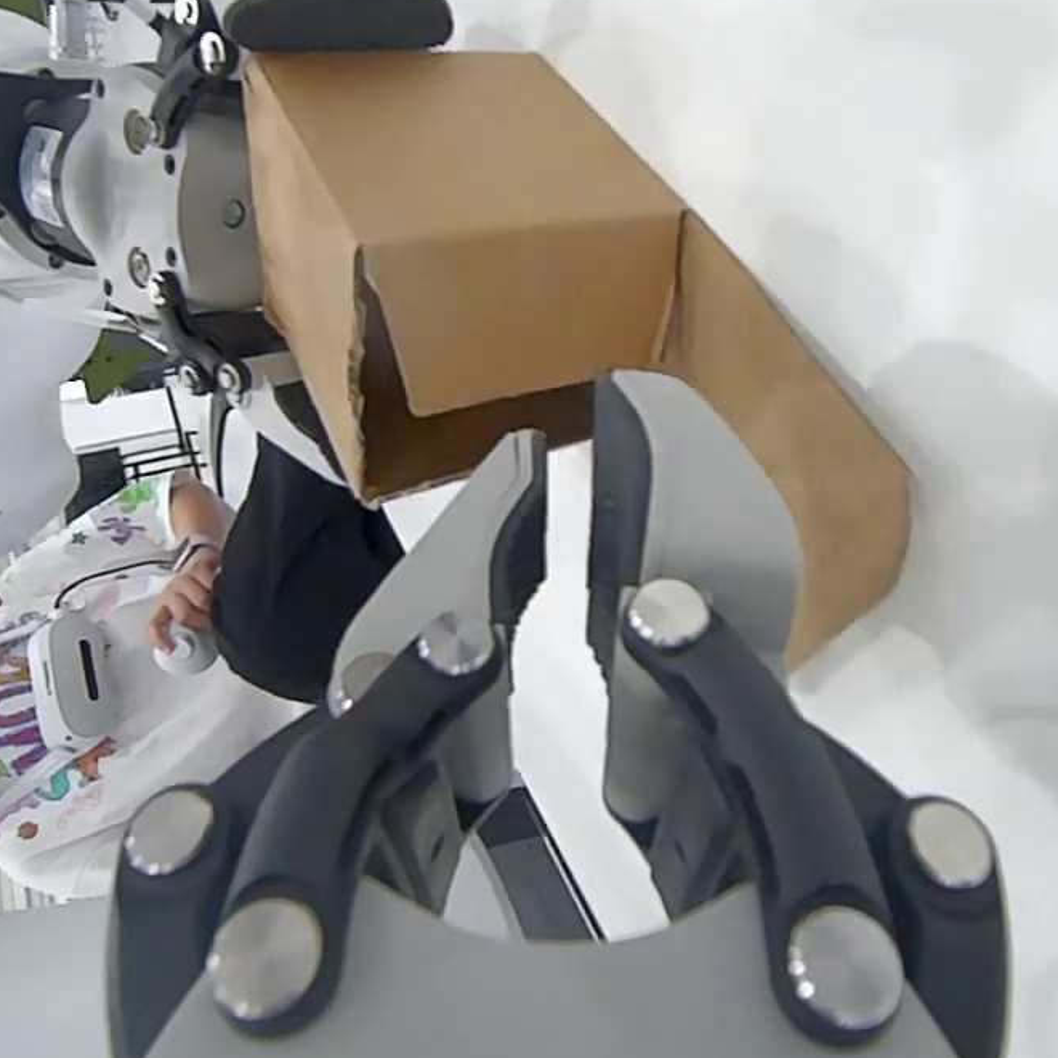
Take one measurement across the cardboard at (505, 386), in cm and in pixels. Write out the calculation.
Real size ≈ 10.2 cm
Edges: (392, 496), (688, 209)
Apparent size = √((688 − 392)² + (496 − 209)²) = 412 px
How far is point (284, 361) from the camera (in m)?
0.226
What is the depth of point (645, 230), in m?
0.174
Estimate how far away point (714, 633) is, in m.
0.083
